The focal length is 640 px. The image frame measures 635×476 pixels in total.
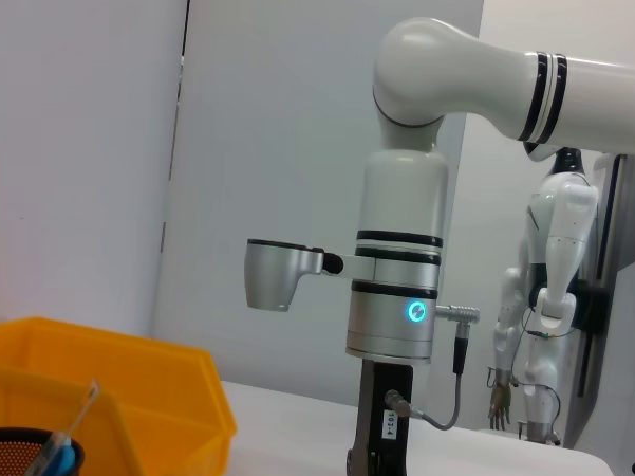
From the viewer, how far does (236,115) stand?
2.904 feet

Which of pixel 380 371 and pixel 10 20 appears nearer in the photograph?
pixel 380 371

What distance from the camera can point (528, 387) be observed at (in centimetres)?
173.7

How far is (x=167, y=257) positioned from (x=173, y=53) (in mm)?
281

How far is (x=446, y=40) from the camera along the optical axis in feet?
1.450

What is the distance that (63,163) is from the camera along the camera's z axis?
655mm

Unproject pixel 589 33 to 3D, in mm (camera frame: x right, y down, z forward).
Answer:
(907, -685, 2194)

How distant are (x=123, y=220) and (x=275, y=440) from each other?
325mm

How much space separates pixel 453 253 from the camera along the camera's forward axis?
7.687ft

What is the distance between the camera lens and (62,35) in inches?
24.83

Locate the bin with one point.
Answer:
(105, 383)

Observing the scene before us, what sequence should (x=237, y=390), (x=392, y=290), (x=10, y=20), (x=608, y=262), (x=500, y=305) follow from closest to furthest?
(x=392, y=290)
(x=10, y=20)
(x=237, y=390)
(x=608, y=262)
(x=500, y=305)

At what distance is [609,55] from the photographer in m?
2.188

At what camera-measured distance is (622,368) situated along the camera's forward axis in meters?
1.822

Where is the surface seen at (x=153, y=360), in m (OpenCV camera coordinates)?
(-0.141, 0.105, 0.552)

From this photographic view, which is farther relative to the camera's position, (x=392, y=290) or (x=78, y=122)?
(x=78, y=122)

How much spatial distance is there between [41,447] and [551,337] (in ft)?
5.148

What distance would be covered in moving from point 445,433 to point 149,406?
376mm
